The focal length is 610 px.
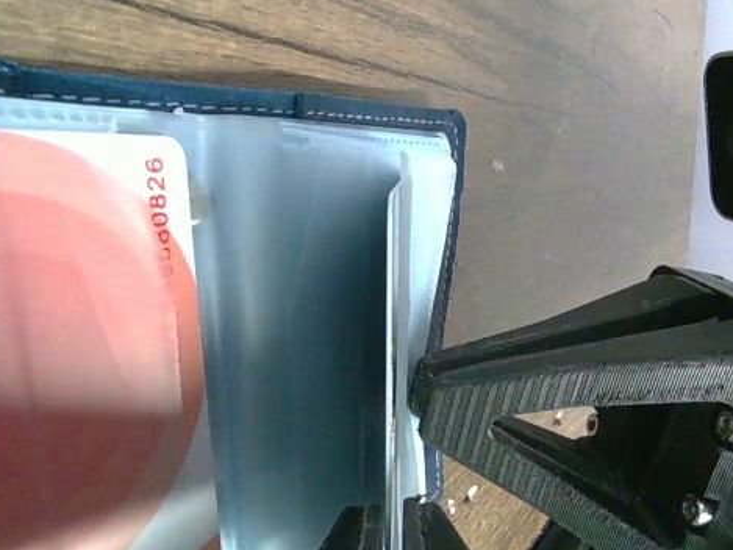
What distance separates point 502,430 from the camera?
0.436 feet

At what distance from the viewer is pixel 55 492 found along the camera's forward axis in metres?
0.07

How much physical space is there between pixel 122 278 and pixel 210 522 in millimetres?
40

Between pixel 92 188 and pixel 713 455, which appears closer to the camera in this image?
pixel 92 188

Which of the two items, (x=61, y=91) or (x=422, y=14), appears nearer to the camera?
(x=61, y=91)

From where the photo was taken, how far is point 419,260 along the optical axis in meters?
0.13

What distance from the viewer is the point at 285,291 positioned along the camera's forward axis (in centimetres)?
10.5

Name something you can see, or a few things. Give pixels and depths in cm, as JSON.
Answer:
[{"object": "red-spotted plastic card", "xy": [24, 407], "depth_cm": 6.6}]

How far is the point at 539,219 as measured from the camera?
0.23 m

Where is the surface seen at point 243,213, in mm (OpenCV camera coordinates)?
(-19, -9, 96)

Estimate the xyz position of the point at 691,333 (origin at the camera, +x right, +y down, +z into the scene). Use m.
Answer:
(0.071, 0.013, 0.129)

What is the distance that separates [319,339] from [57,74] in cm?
5.9

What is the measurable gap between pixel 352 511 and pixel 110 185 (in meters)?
0.05

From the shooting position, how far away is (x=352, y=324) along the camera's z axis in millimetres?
119

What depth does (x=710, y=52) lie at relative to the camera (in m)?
0.60

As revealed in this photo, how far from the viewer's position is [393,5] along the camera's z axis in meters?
0.14

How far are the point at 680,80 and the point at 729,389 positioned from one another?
42.7 centimetres

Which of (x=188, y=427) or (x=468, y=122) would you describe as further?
(x=468, y=122)
